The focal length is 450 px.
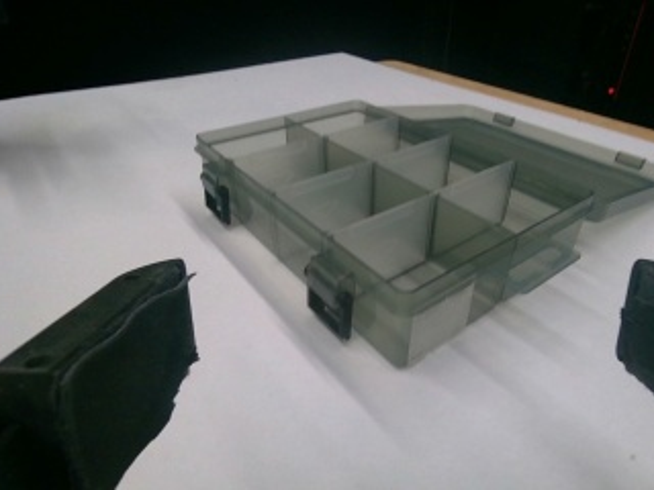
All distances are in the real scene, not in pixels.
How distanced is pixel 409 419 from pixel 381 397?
0.01 m

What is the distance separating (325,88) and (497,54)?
108.4 cm

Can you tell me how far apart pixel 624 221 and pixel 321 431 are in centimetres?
23.5

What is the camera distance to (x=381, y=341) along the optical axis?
17.6cm

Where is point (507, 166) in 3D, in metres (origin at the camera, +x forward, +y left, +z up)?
(0.233, -0.098, 0.043)

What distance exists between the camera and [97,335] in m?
0.07

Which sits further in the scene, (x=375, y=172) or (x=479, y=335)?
(x=375, y=172)

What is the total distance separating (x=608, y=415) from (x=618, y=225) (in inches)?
6.11

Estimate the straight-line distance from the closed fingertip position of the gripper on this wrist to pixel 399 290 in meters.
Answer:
0.04

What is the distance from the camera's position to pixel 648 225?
0.26m

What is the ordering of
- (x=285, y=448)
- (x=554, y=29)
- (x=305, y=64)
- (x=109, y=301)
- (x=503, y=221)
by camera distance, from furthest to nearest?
(x=554, y=29)
(x=305, y=64)
(x=503, y=221)
(x=285, y=448)
(x=109, y=301)

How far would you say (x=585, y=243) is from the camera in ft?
0.81

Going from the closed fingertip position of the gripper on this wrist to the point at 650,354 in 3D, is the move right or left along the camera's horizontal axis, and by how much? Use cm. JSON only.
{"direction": "right", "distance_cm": 3.8}

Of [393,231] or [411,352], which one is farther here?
[393,231]

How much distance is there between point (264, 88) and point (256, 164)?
11.88 inches

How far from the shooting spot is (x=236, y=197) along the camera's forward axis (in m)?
0.26

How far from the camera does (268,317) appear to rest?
0.20 metres

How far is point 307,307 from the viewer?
0.686 ft

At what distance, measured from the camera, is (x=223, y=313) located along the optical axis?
209mm

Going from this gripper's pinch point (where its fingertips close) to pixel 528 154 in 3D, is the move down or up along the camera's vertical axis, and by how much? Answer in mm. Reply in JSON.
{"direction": "up", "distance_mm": 80}

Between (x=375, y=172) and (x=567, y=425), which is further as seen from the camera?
(x=375, y=172)

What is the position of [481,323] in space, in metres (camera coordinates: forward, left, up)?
(0.196, -0.070, -0.036)

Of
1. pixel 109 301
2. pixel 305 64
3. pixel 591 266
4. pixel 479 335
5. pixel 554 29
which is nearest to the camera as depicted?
pixel 109 301

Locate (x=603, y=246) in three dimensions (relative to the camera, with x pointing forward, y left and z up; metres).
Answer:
(0.245, -0.162, -0.001)

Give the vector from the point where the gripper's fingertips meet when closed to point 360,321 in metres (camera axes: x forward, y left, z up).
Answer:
(0.073, 0.005, -0.025)

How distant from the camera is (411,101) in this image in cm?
48.2

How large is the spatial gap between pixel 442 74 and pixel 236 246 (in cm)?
53.1
